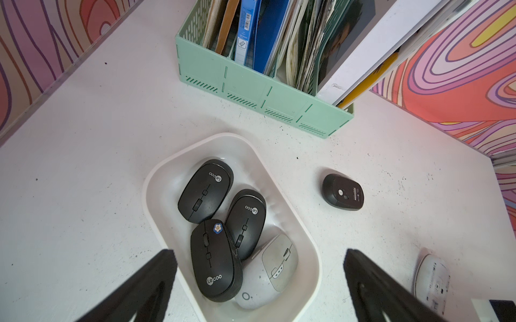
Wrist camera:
Would at least one of these be false in the camera view: 'the black mouse at 343,192 is right of the gripper', 'the gripper is left of the black mouse at 343,192'?
(A) no
(B) yes
A
Should a hand pushing the black mouse at 343,192 toward the gripper rest on its right side, camera's view?
(A) yes
(B) no
A
